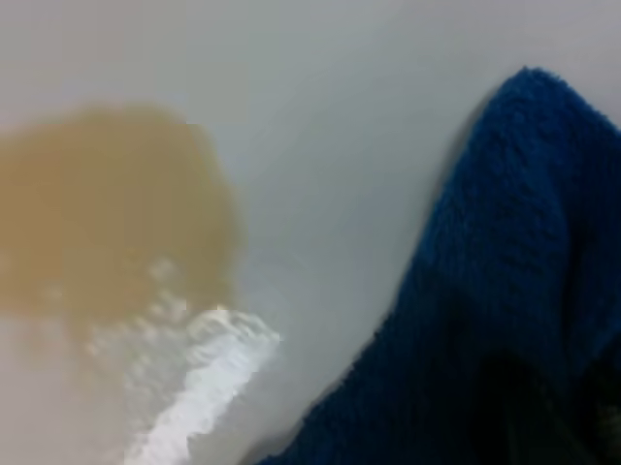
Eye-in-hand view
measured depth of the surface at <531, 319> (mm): 127
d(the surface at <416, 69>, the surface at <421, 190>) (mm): 26
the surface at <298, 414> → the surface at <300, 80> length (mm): 70
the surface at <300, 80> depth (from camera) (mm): 126
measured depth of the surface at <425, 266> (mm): 131
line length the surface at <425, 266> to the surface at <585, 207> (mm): 39
